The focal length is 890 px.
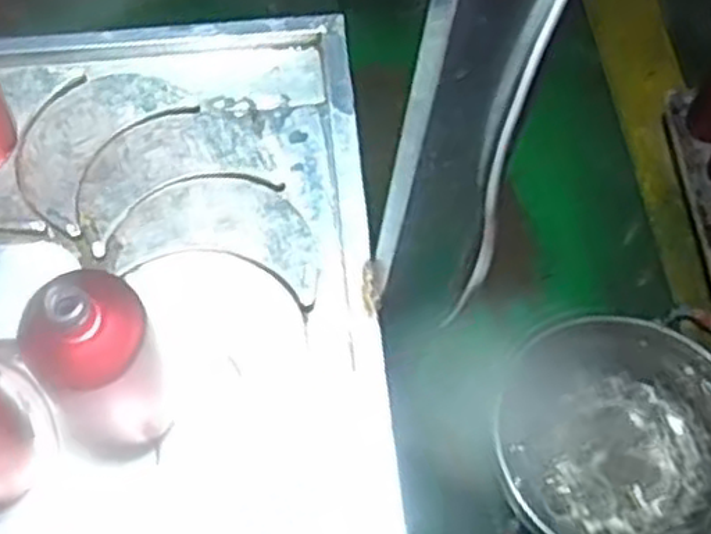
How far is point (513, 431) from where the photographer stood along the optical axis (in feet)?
4.23

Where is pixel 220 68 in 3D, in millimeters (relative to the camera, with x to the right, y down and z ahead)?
(-132, -191, 841)

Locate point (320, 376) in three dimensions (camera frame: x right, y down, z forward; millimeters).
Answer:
(-31, 85, 707)

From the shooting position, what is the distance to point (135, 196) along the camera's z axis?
30.01 inches

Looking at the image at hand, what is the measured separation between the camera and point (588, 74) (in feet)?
5.69

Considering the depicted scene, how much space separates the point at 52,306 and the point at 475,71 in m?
0.27

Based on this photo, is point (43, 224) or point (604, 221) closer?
point (43, 224)

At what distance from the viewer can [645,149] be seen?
171.3 centimetres

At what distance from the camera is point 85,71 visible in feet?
2.69

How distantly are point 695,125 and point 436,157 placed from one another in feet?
3.74

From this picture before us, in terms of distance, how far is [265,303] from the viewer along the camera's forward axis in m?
0.72

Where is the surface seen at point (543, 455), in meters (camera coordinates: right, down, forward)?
(0.244, 0.252, 1.276)

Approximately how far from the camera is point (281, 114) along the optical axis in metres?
0.82

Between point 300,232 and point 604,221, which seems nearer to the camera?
point 300,232

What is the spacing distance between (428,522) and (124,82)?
803 mm

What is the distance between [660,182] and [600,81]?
0.23 meters

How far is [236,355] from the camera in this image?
708 millimetres

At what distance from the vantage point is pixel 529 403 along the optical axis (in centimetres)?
130.6

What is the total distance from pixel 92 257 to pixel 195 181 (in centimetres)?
11.4

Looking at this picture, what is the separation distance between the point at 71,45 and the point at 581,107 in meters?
1.15
